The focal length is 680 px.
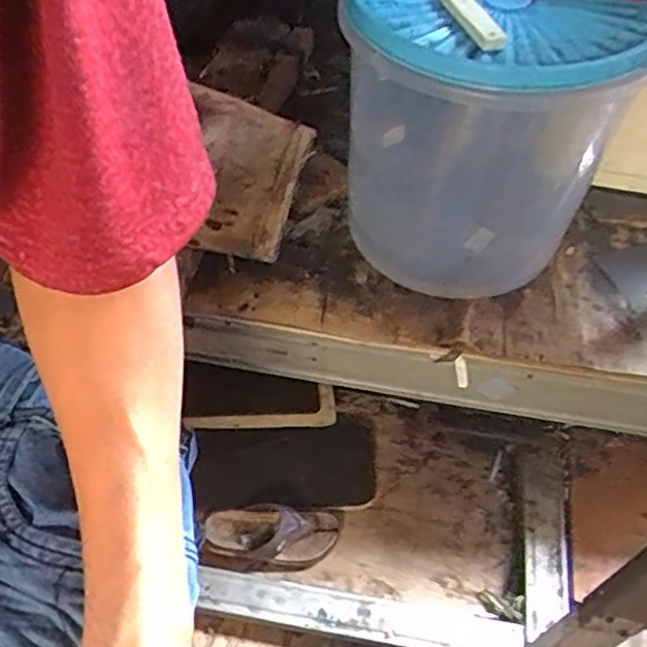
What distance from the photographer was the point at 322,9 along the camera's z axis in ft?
3.075

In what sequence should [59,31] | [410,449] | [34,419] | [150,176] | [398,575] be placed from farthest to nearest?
1. [410,449]
2. [398,575]
3. [34,419]
4. [150,176]
5. [59,31]

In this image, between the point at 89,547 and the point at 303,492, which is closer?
the point at 89,547

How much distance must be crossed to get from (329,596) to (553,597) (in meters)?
0.385

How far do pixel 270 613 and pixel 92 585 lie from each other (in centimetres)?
89.0

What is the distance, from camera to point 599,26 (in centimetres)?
42.4

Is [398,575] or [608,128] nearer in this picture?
[608,128]

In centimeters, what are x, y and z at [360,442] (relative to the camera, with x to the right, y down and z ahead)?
(7.3, 24.0, 136.7)

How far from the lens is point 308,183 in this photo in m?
0.579

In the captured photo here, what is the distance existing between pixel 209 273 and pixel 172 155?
0.732 ft

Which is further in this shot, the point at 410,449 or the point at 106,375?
the point at 410,449

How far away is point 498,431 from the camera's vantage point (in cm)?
140.8

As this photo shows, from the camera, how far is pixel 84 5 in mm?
225

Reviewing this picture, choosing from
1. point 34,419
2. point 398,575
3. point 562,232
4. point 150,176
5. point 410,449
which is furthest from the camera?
point 410,449

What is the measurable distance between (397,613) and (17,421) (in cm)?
93.1

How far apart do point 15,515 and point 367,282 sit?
1.013ft

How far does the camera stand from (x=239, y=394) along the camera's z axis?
4.482 feet

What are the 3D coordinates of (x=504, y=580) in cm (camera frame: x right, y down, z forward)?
(31.7, 45.4, 119.9)

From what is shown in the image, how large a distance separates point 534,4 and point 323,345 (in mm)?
262

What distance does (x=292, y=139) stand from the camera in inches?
21.30

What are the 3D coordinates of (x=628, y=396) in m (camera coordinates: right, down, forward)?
(0.227, 0.056, 0.522)

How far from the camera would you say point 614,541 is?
51.34 inches

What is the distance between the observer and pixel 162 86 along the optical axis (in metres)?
0.270
